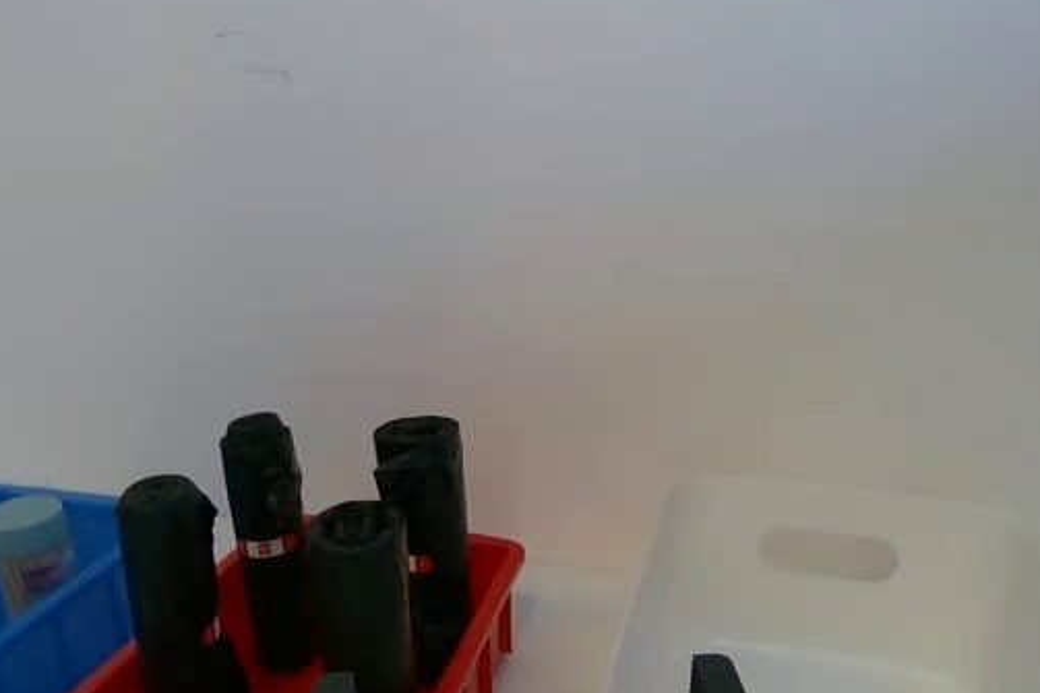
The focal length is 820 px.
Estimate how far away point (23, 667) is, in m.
0.439
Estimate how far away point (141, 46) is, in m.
0.563
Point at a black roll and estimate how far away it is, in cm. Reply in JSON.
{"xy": [418, 449], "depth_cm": 42.6}
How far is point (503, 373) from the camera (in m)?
0.578
